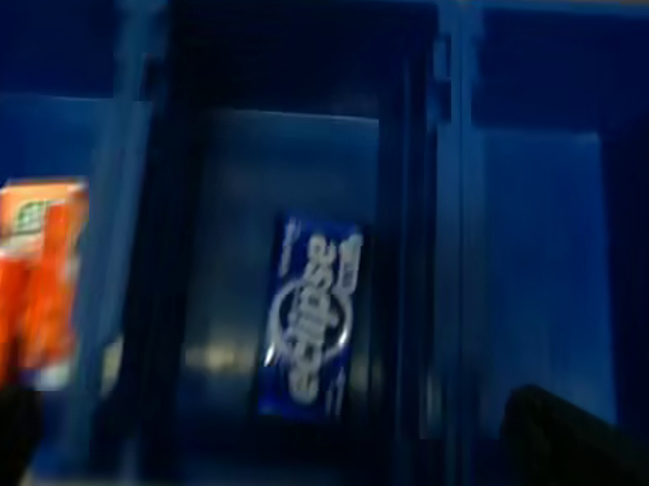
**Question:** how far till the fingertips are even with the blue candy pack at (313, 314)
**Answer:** About 76mm, forward only.

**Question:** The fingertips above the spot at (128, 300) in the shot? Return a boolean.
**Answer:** False.

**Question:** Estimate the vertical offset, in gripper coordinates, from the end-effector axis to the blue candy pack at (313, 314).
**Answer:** The gripper should go 41mm down.

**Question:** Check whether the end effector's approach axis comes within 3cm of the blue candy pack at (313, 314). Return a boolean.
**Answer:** false

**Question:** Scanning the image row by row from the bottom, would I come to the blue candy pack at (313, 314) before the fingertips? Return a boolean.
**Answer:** False.

